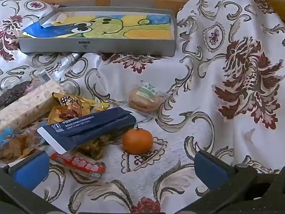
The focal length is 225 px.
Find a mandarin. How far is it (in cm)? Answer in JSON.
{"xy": [138, 140], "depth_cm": 26.3}
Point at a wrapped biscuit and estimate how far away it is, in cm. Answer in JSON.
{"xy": [145, 99], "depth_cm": 33.3}
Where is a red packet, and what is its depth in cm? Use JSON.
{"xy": [79, 163], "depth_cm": 23.7}
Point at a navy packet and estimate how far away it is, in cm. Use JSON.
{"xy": [86, 129], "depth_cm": 25.7}
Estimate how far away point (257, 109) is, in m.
0.24
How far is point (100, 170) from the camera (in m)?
0.23
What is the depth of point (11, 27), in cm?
50.1
